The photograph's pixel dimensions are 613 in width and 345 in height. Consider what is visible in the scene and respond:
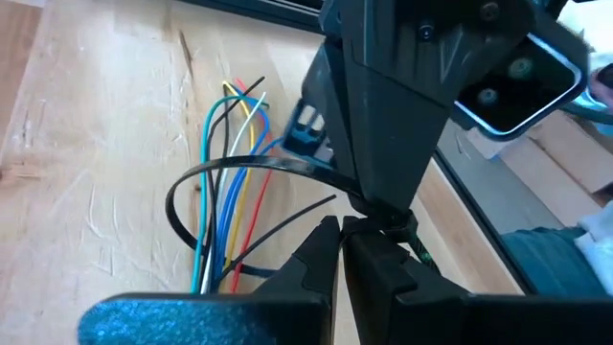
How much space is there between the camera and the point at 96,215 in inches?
5.99

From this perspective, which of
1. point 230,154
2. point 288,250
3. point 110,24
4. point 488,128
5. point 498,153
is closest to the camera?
point 488,128

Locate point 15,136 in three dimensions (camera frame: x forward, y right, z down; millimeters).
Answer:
(161, -154, -20)

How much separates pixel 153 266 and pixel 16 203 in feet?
0.22

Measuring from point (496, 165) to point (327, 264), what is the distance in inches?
101.99

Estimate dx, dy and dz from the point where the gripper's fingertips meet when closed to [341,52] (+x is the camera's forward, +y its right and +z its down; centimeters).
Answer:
(1.7, 0.3, -6.9)

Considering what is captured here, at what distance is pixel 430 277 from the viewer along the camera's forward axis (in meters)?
0.06

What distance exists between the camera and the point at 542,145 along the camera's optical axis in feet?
7.04

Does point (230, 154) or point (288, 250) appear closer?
point (288, 250)

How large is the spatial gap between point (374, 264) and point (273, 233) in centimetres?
12.3

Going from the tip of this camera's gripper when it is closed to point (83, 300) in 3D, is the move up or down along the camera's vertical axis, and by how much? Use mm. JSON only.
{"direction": "down", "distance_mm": 34}

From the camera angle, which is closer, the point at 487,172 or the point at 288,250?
the point at 288,250

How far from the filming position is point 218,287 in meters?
0.15

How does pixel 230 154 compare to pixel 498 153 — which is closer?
pixel 230 154

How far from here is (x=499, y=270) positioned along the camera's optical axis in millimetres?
242

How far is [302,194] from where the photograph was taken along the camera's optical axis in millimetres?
214

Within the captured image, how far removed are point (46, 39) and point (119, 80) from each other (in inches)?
2.19

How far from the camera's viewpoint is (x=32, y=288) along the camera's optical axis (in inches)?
4.91

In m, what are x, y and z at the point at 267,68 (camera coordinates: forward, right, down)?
(0.297, -0.039, -0.102)

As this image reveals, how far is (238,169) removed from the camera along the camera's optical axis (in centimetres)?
20.4

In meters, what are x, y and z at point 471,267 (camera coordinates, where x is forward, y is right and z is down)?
(0.232, 0.123, 0.070)

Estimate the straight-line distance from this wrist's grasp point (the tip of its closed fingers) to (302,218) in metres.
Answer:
0.09

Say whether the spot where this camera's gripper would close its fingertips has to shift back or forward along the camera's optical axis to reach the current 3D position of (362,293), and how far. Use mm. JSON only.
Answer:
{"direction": "back", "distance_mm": 32}

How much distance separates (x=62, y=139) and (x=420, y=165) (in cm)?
18.8

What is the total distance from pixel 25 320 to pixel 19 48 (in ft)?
0.58

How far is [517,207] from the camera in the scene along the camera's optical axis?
1.99m

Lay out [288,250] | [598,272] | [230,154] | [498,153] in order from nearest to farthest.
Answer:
1. [288,250]
2. [230,154]
3. [598,272]
4. [498,153]
